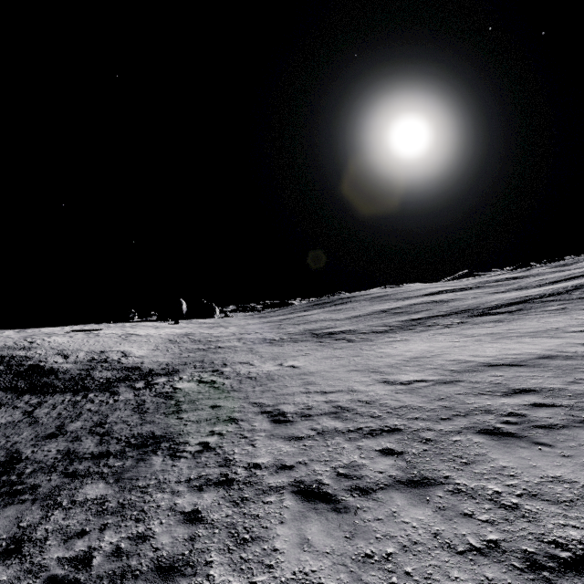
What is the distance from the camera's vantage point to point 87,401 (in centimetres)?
1762

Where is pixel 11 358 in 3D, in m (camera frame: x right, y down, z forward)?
(-29.08, 6.86, 30.27)

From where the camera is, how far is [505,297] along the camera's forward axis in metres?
30.2

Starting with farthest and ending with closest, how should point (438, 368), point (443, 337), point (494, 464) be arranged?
point (443, 337) > point (438, 368) > point (494, 464)

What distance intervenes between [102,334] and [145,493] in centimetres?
4827

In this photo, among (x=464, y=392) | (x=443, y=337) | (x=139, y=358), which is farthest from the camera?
(x=139, y=358)

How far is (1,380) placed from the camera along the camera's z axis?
2473 centimetres

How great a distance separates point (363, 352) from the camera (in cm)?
1812

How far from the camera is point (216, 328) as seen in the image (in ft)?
199

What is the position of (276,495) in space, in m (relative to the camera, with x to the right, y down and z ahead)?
(-0.30, 3.89, 5.57)

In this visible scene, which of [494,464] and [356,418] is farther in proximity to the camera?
[356,418]

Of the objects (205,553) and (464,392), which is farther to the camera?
(464,392)

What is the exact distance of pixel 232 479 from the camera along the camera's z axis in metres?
6.48

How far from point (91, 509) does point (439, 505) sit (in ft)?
23.5

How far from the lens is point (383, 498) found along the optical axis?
492 centimetres

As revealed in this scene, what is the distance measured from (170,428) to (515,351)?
562 inches

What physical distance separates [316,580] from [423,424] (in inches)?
183

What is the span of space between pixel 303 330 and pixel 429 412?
26.4m

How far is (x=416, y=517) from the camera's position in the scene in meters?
4.37

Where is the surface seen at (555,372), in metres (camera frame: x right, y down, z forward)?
(8.22, 2.52, 9.12)

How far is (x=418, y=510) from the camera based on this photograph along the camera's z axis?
4508mm

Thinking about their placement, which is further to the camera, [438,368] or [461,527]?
[438,368]

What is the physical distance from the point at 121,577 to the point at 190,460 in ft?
11.4
